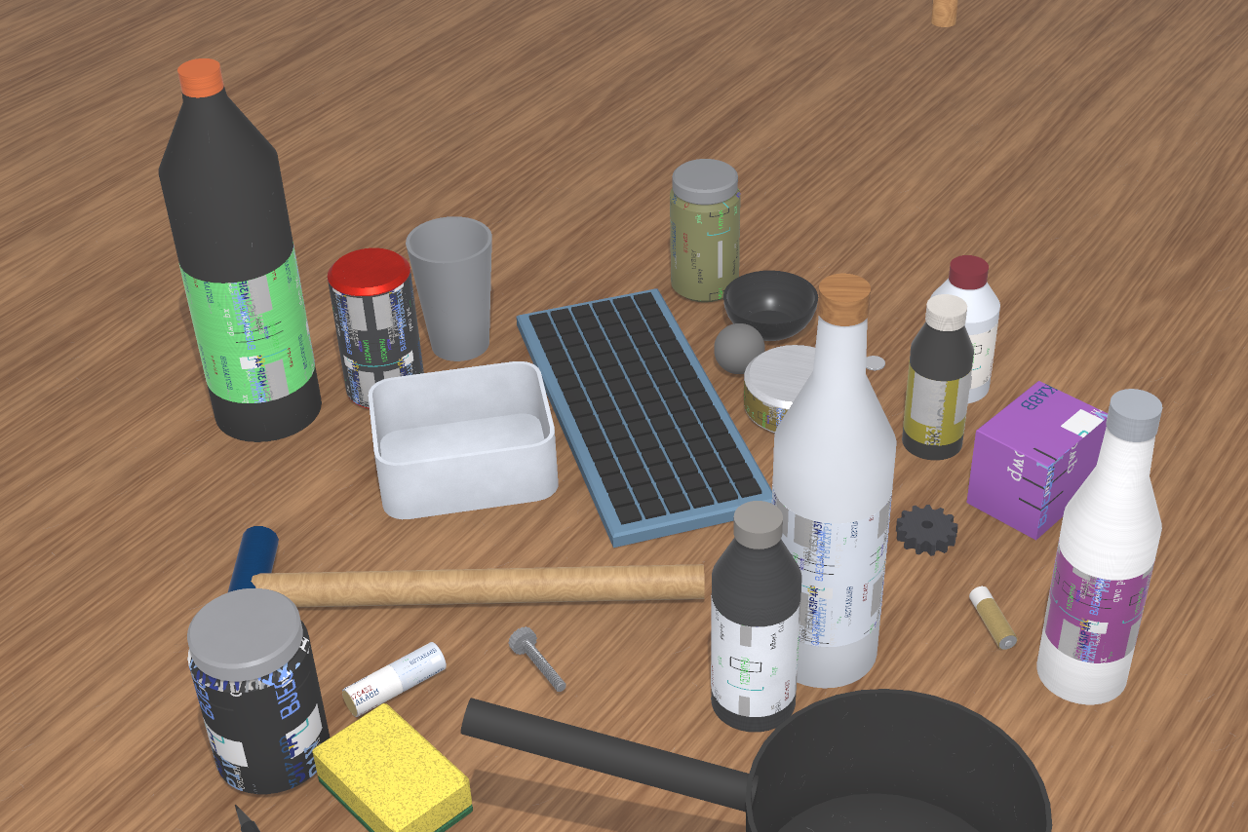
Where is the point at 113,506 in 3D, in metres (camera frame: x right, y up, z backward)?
(-0.396, -0.070, -1.306)

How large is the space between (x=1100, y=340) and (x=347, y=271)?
0.637 m

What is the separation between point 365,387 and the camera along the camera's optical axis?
1373 mm

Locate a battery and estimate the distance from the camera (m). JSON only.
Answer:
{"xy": [993, 618], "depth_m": 1.166}

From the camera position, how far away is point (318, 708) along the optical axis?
1070 millimetres

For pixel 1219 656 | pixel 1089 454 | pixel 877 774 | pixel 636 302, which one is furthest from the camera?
pixel 636 302

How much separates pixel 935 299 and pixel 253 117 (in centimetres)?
85.6

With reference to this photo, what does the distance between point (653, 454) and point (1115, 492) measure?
1.308 ft

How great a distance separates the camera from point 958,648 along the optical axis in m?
1.163

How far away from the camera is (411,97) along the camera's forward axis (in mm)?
1820

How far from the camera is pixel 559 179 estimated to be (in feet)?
5.496

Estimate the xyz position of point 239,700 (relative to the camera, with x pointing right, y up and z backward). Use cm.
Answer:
(-23.3, -17.3, -101.8)

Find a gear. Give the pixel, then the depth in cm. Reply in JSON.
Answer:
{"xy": [926, 530], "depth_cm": 124.2}

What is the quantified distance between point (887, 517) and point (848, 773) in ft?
0.531

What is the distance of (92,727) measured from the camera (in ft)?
3.706

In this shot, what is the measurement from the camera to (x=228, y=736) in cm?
104.2

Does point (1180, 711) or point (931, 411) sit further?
point (931, 411)

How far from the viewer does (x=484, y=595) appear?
1.195m

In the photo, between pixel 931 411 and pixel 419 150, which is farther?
pixel 419 150
